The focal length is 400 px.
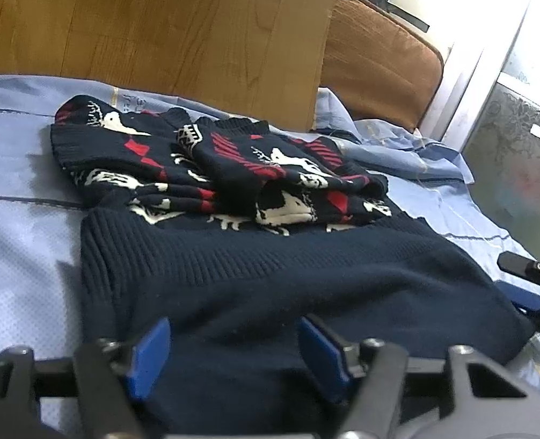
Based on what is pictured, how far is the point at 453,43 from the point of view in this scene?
2.440 feet

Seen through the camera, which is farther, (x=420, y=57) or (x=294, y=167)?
(x=420, y=57)

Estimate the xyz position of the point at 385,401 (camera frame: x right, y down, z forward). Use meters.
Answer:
(0.023, 0.036, 0.073)

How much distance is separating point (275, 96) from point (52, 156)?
365mm

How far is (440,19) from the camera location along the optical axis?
27.17 inches

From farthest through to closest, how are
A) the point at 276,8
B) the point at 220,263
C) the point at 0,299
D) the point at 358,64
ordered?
the point at 358,64
the point at 276,8
the point at 220,263
the point at 0,299

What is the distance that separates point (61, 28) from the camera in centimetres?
39.1

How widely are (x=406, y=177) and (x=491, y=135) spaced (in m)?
0.278

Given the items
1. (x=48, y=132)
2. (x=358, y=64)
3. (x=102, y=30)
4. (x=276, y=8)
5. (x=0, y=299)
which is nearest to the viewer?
(x=0, y=299)

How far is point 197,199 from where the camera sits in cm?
27.0

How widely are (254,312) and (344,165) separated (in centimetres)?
28.4

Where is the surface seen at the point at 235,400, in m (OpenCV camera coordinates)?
(-0.012, 0.068, 0.143)

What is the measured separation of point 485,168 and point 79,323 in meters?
0.772

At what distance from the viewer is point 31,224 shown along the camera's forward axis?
0.206 m

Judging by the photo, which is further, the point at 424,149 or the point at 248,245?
the point at 424,149

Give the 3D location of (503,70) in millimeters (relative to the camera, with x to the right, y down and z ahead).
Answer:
(471, -296, 675)

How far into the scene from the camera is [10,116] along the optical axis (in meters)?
0.305

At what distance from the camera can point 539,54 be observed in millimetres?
605

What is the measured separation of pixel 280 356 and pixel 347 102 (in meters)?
0.568

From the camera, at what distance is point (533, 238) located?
634 mm

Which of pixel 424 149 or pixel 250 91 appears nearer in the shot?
pixel 250 91

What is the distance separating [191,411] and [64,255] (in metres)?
0.115

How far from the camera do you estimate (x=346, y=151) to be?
1.771 ft
